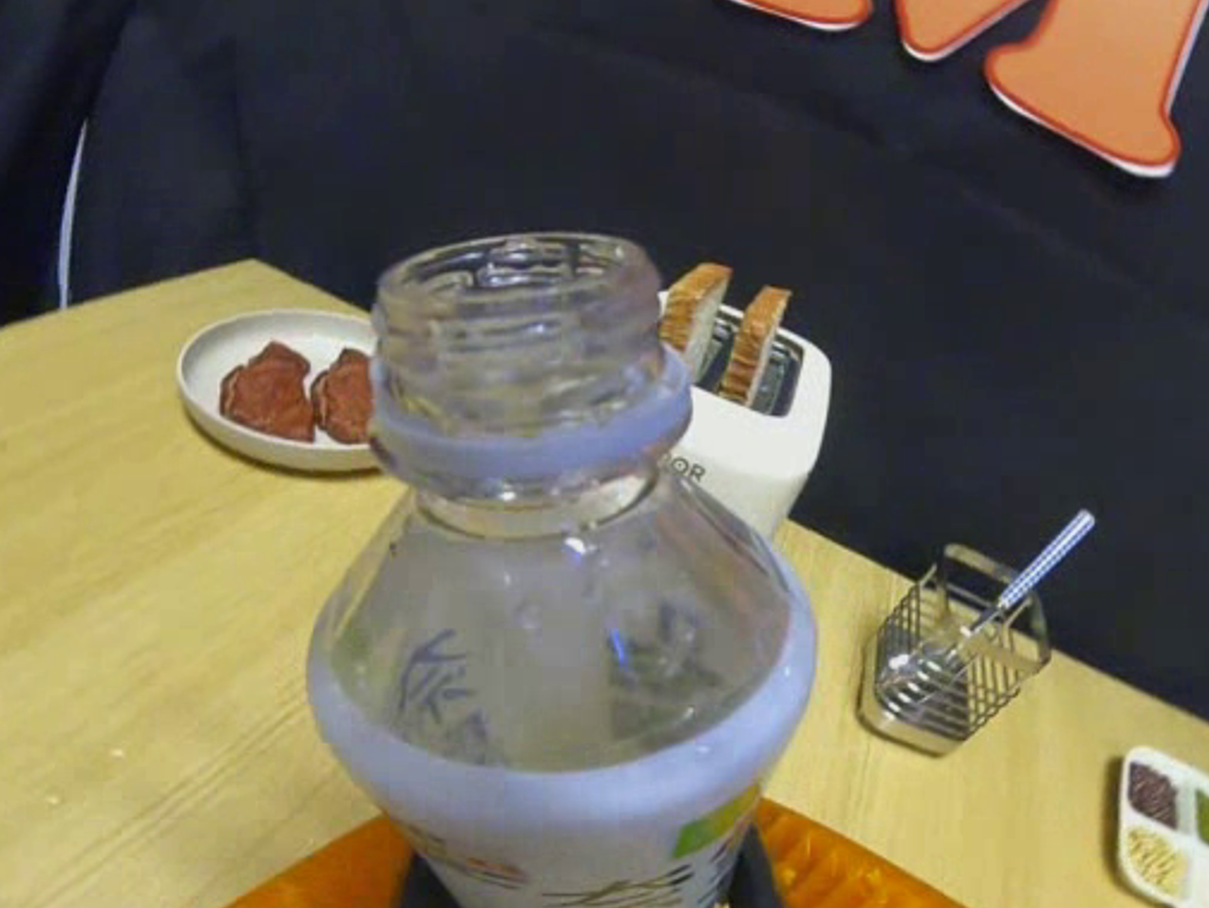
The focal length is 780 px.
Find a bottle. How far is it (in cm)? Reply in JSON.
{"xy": [560, 651], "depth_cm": 8.0}
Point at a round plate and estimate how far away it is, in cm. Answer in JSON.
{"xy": [275, 452], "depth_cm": 46.8}
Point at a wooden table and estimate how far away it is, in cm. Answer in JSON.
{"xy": [8, 624], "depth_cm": 30.3}
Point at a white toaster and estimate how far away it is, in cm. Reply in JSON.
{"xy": [753, 419], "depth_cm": 34.5}
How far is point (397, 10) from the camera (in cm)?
56.4
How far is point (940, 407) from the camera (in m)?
0.522
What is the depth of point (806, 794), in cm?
35.3
